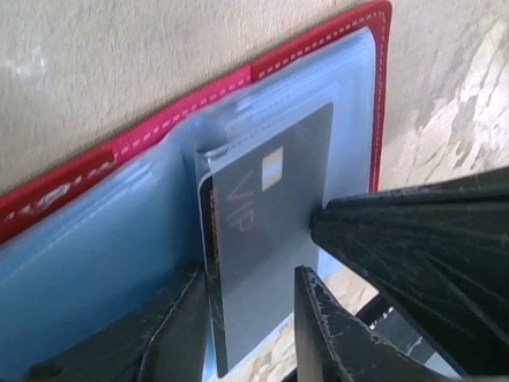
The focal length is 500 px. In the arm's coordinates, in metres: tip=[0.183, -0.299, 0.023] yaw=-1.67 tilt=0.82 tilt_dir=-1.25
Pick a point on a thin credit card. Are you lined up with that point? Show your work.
Thin credit card: at (261, 194)
Where the gripper would land if lowered vertically: (242, 269)
Error right in the image: about 0.007 m
Error up in the image: about 0.024 m
Image right, in the arm's axes = (cos(yaw), sin(yaw)) = (cos(-1.67), sin(-1.67)) = (-0.099, -0.995)
Image up, in the arm's axes = (-sin(yaw), cos(yaw)) = (0.995, -0.099)
Move = error right * image right + error up * image up = 0.007 * (-0.099, -0.995) + 0.024 * (0.995, -0.099) = (0.023, -0.009) m
Goal = tip + move = (0.183, -0.299) + (0.023, -0.009) = (0.206, -0.308) m
Length of the move = sqrt(0.023^2 + (-0.009)^2) = 0.025 m
Lined up (within 0.02 m)? 0.025 >= 0.02, so no
